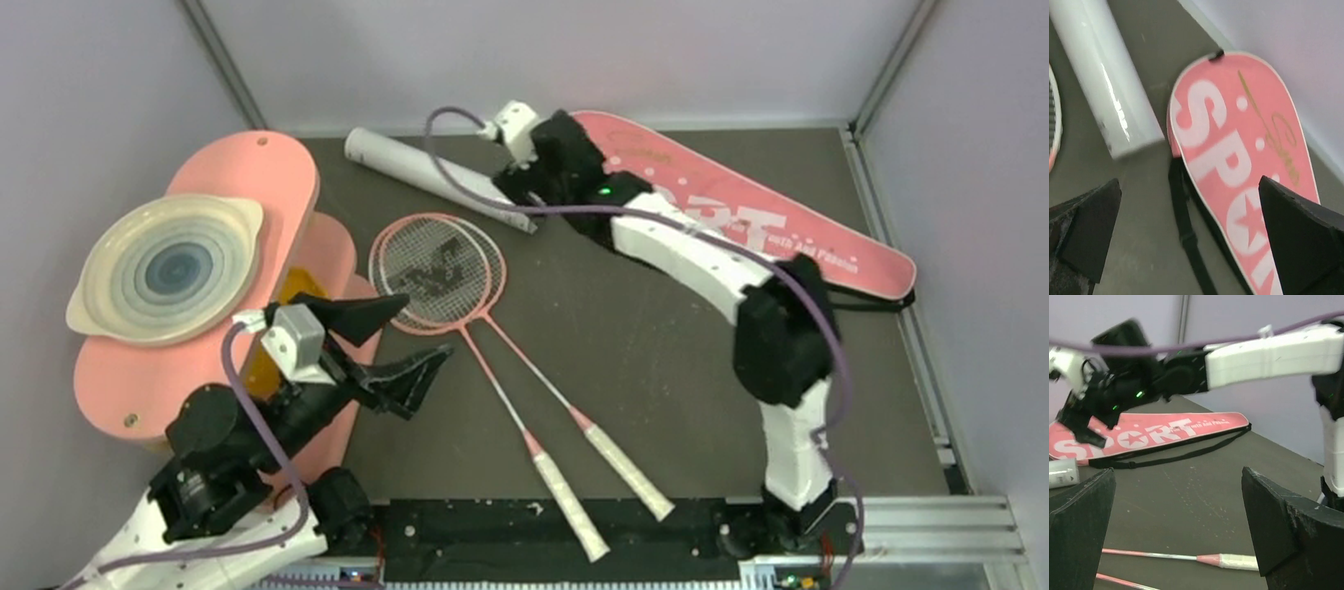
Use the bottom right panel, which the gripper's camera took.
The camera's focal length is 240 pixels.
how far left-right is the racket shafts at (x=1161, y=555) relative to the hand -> left 3.0 cm
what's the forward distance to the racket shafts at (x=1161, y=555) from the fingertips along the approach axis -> 5.2 cm
